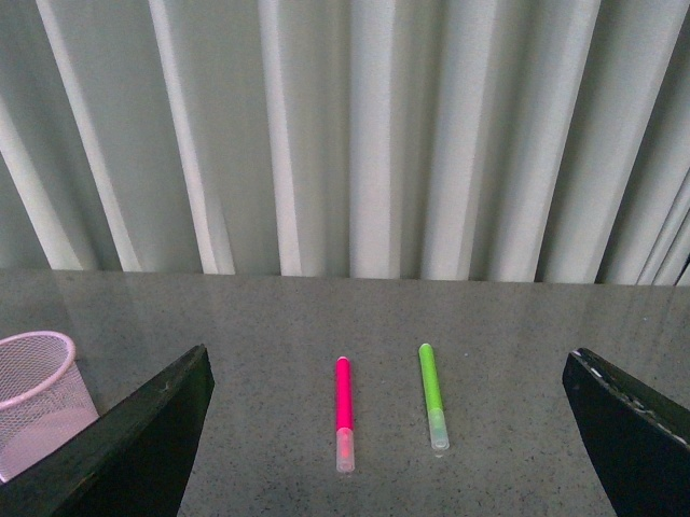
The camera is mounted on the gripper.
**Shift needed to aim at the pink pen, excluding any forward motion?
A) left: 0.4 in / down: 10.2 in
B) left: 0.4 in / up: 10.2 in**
A) left: 0.4 in / down: 10.2 in

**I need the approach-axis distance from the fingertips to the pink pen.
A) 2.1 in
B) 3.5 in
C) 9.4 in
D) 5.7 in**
C) 9.4 in

